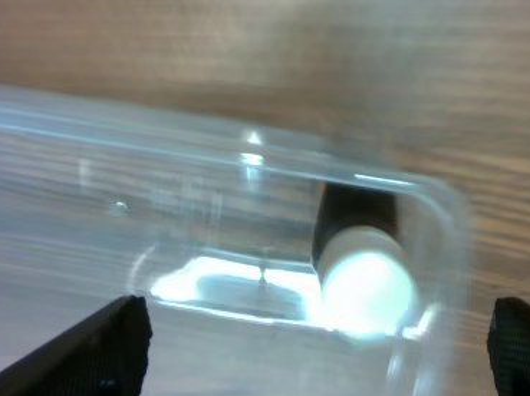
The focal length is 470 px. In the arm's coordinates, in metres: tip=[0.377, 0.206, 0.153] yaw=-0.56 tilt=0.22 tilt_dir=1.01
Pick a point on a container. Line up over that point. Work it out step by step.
Container: pixel (49, 203)
Going straight down, the gripper lands at: (313, 154)
Offset right in the picture ~ -0.150 m
Offset up in the picture ~ -0.029 m
Picture right, in the arm's axes = (cos(yaw), sin(yaw)) = (cos(-0.56), sin(-0.56)) = (0.847, -0.531)
Picture up, in the arm's axes = (-sin(yaw), cos(yaw)) = (0.531, 0.847)
Move = offset right * picture right + offset up * picture up = -0.150 * (0.847, -0.531) + (-0.029) * (0.531, 0.847) = (-0.142, 0.055) m
Target = tip + move = (0.377, 0.206) + (-0.142, 0.055) = (0.235, 0.261) m
Distance to move = sqrt((-0.142)**2 + 0.055**2) = 0.152 m
Lined up to begin with (within 0.02 m)? 0.152 >= 0.02, so no
